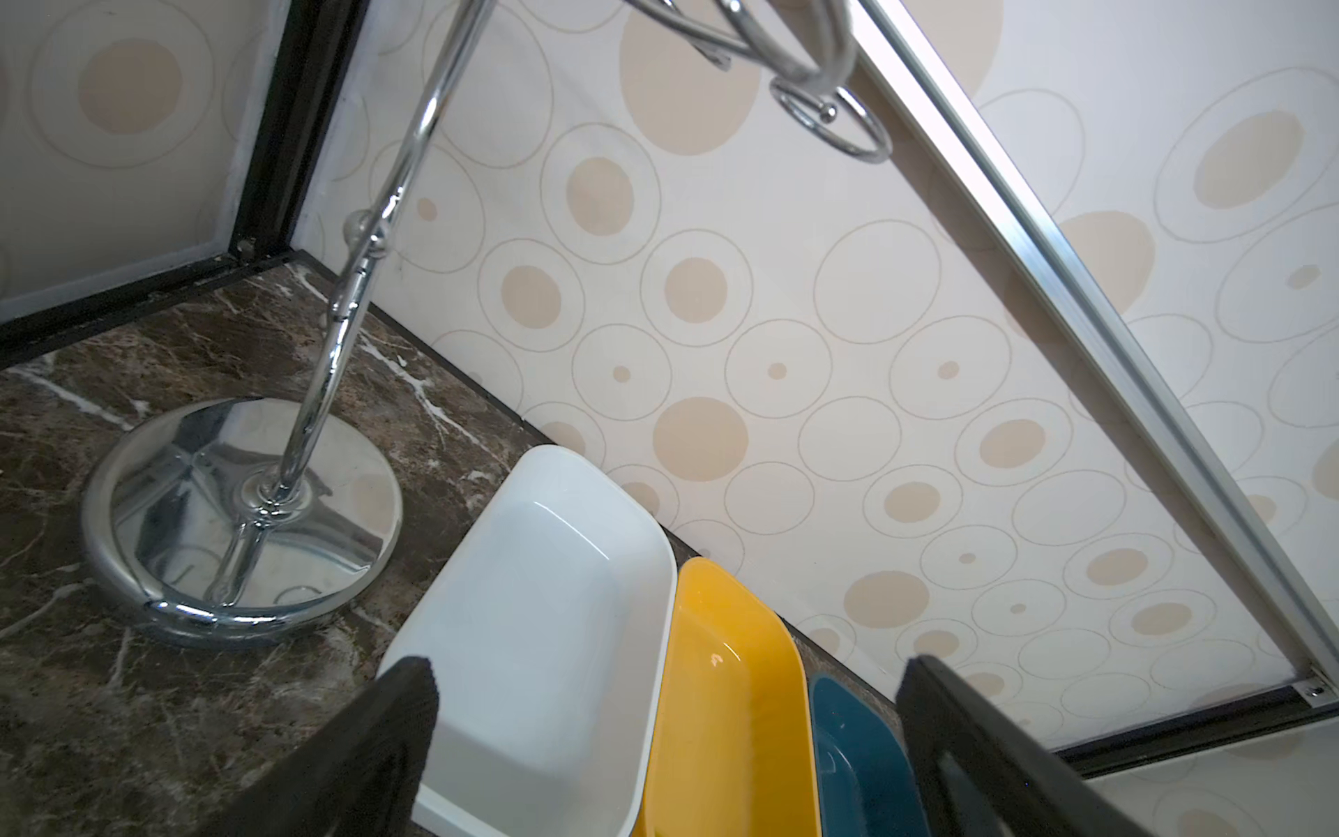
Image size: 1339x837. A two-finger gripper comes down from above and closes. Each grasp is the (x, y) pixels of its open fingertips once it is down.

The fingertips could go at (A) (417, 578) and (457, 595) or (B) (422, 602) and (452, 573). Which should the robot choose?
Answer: A

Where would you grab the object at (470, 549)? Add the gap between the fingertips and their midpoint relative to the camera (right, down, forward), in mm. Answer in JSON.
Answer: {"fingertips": [[423, 561], [466, 591]], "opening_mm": 33, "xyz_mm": [-140, 94, 298]}

